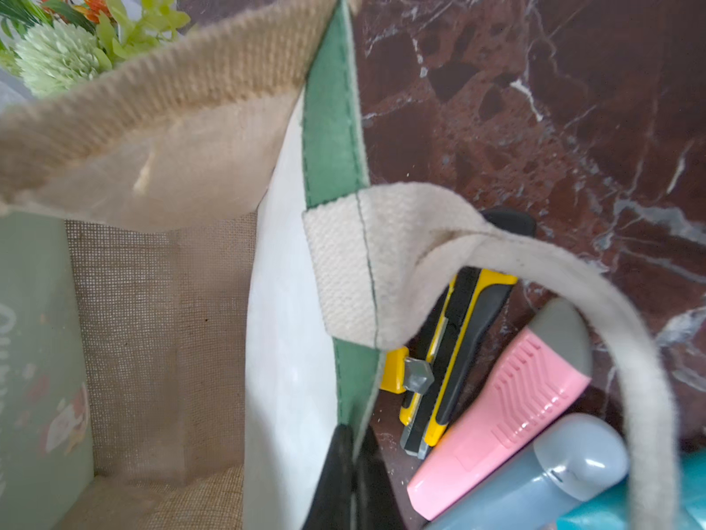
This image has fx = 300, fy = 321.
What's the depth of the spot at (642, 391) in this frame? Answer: 134 millimetres.
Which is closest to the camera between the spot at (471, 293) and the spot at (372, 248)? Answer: The spot at (372, 248).
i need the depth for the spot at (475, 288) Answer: 166 millimetres.
